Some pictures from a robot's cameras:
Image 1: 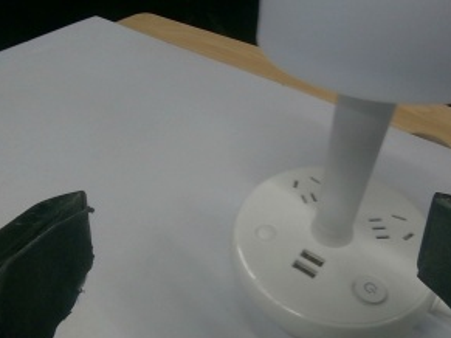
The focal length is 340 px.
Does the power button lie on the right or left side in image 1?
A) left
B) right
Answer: B) right
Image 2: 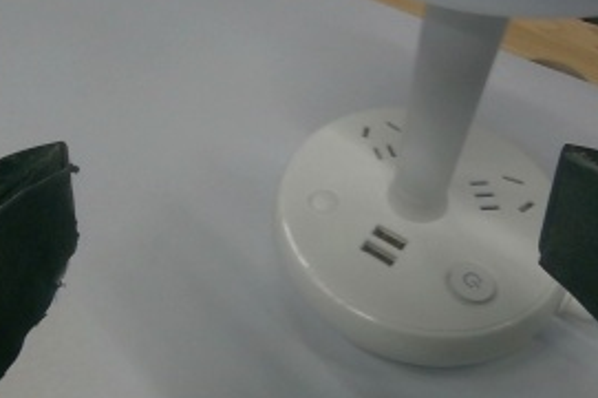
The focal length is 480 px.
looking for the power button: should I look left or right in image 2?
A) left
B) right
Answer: B) right
